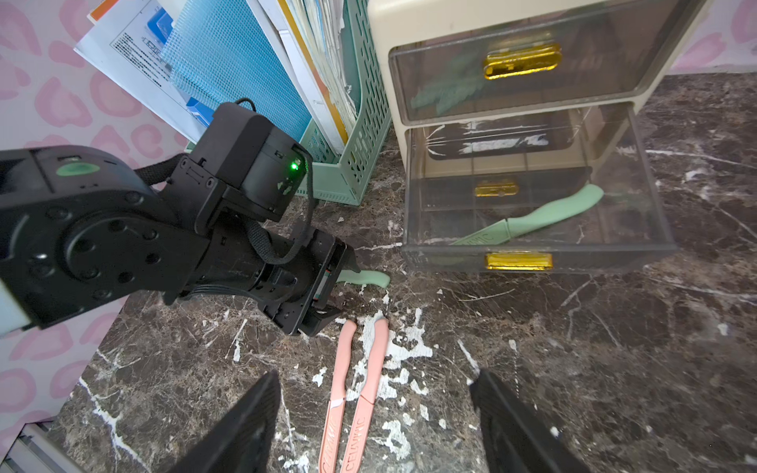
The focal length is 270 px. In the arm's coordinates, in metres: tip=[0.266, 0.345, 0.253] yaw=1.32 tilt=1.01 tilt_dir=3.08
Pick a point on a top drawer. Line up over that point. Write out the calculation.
Top drawer: at (595, 51)
Spot straight below the gripper: (437, 398)
Gap right in the image ≈ 0.146 m
Gap up in the image ≈ 0.194 m
Image right, in the arm's axes = (cos(yaw), sin(yaw)) = (cos(1.32), sin(1.32)) = (0.248, 0.969)
Image up, in the arm's axes = (-sin(yaw), cos(yaw)) = (-0.969, 0.248)
Move = gap right × image right + gap up × image up = 0.146 × (0.248, 0.969) + 0.194 × (-0.969, 0.248) = (-0.152, 0.190) m
Target = tip + move = (0.266, 0.345) + (-0.152, 0.190) = (0.114, 0.535) m
Distance to move = √((-0.152)² + 0.190²) = 0.243 m
Already lined up (within 0.02 m)? 0.243 ≥ 0.02, so no
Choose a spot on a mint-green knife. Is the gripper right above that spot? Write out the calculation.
Mint-green knife: at (561, 209)
Spot straight below the gripper: (437, 398)
Gap right in the image ≈ 0.139 m
Gap up in the image ≈ 0.146 m
Image right, in the arm's axes = (cos(yaw), sin(yaw)) = (cos(1.32), sin(1.32)) = (0.248, 0.969)
Image up, in the arm's axes = (-sin(yaw), cos(yaw)) = (-0.969, 0.248)
Move = gap right × image right + gap up × image up = 0.139 × (0.248, 0.969) + 0.146 × (-0.969, 0.248) = (-0.107, 0.171) m
Target = tip + move = (0.266, 0.345) + (-0.107, 0.171) = (0.159, 0.516) m
Distance to move = √((-0.107)² + 0.171²) = 0.202 m
Lined up (within 0.02 m)? 0.202 ≥ 0.02, so no
